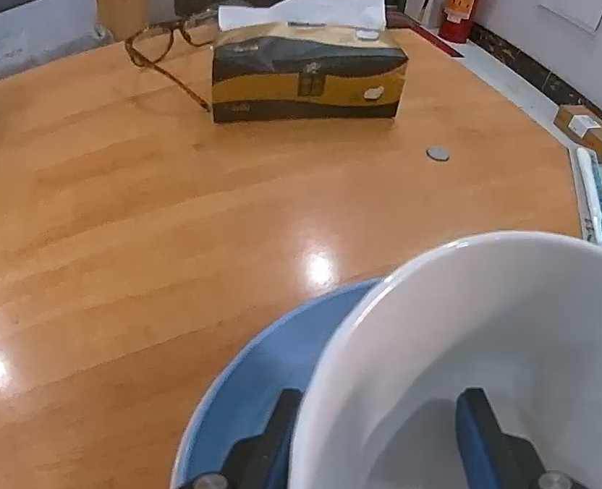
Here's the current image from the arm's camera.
1. How far from the camera would you say pixel [575, 132] is, in mm? Digits only.
1255
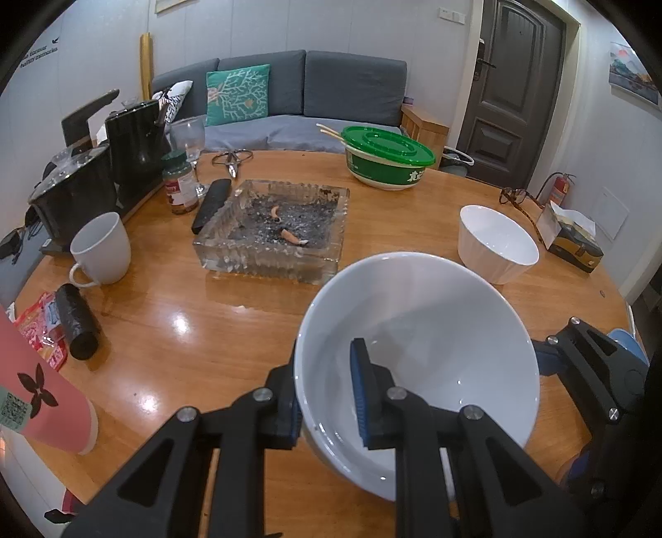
2. How far from the camera would you say pixel [289, 290] is, in mm? Digits only.
249
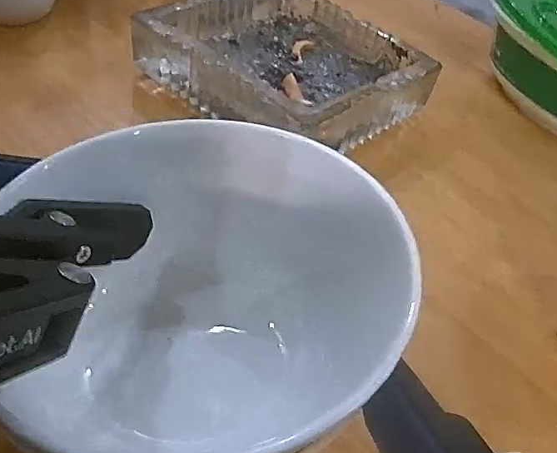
3. How far from the camera would you say pixel [92, 66] is, in mm? Digits only.
321
